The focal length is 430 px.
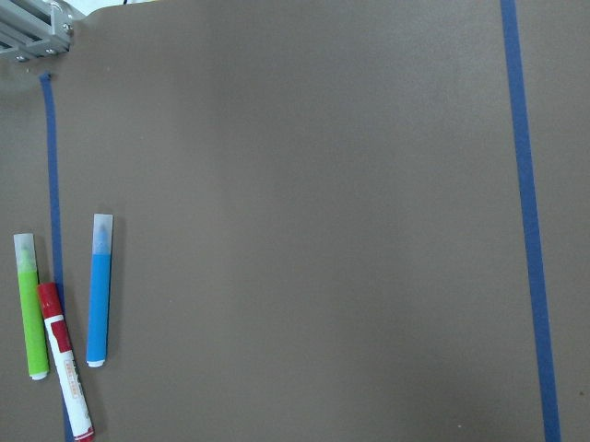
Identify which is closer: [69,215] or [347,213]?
[347,213]

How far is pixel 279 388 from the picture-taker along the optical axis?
34.1 cm

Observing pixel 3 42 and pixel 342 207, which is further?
pixel 3 42

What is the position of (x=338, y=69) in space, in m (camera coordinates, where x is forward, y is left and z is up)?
(0.341, -0.035, 0.120)

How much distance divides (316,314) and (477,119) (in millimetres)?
192

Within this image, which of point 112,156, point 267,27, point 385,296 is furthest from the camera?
point 112,156

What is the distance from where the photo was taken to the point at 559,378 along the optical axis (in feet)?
0.969

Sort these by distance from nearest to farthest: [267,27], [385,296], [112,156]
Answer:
1. [385,296]
2. [267,27]
3. [112,156]

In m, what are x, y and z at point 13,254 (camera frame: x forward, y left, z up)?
(0.407, 0.270, -0.034)

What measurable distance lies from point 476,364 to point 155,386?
261 millimetres

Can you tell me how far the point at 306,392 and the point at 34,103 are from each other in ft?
1.201

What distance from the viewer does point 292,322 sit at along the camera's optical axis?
34.1 centimetres

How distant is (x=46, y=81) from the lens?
404 millimetres

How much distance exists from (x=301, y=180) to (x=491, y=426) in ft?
0.752

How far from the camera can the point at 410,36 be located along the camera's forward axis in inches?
12.95

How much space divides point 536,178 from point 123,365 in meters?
0.368

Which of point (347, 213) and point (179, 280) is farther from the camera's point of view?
point (179, 280)

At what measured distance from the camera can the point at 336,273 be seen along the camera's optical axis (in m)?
0.335

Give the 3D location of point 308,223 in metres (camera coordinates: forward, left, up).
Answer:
(0.342, -0.011, -0.003)

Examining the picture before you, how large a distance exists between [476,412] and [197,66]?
35.3cm

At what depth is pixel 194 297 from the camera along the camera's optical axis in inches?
14.24

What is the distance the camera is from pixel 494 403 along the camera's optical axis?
0.998 feet

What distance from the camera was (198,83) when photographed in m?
0.369
